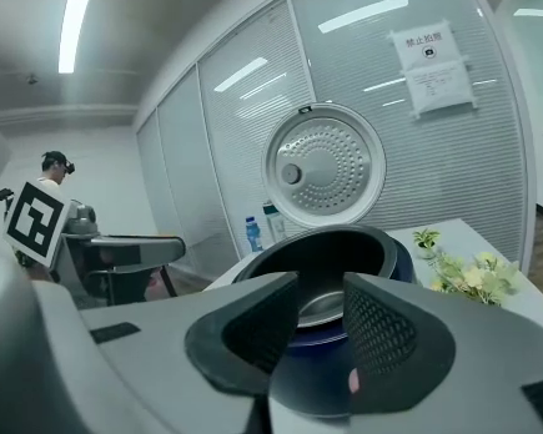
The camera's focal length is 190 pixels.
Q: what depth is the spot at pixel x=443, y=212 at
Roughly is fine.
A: 73 centimeters.
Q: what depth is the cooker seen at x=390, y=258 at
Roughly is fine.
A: 21 centimeters.
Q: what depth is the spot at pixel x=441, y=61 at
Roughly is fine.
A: 46 centimeters.
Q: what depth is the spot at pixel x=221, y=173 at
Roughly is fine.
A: 169 centimeters.
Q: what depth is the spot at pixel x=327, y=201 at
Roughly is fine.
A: 39 centimeters.
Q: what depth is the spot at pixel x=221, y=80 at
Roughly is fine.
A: 137 centimeters.
